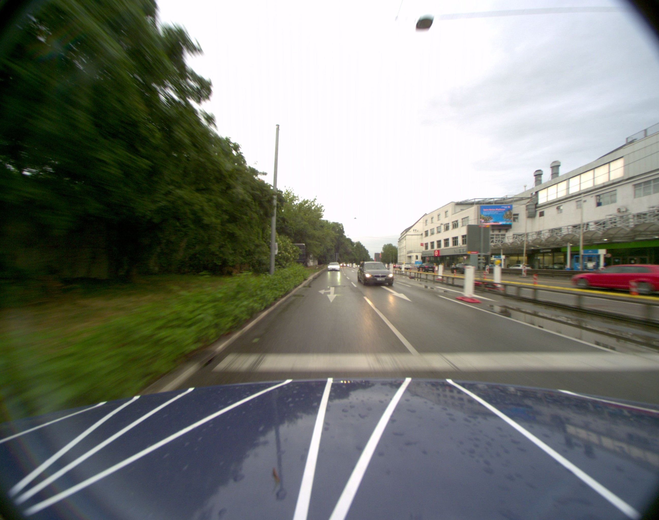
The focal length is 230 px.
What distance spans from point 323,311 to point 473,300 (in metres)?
6.39

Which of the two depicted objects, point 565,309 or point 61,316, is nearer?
point 61,316

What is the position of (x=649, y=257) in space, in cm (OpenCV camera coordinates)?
(3790, -59, 2748)

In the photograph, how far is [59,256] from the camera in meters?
9.17

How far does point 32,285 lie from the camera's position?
20.4 ft

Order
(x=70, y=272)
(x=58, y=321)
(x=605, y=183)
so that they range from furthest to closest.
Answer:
(x=605, y=183) > (x=70, y=272) > (x=58, y=321)

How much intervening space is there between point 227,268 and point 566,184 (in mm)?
53913

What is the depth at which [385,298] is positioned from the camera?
10099mm

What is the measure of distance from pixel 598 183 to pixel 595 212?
13.5ft

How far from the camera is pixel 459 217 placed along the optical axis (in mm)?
53841

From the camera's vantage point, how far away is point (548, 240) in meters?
30.4

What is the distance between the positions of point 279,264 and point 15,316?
15.8m

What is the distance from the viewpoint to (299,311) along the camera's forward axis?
7.68 m

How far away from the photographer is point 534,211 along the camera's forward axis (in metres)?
45.1

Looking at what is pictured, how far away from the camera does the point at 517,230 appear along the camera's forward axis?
4638 centimetres

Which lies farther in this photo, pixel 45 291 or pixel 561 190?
pixel 561 190

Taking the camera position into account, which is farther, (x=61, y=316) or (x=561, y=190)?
(x=561, y=190)

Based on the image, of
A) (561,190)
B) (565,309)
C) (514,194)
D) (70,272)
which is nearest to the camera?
(565,309)

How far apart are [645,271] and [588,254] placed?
82.6 ft

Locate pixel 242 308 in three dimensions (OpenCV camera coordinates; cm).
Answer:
(-209, 109, 550)

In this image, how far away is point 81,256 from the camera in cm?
962

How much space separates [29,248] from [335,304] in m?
11.4

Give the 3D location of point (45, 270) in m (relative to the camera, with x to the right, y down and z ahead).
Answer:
(-10.85, 0.30, 8.81)
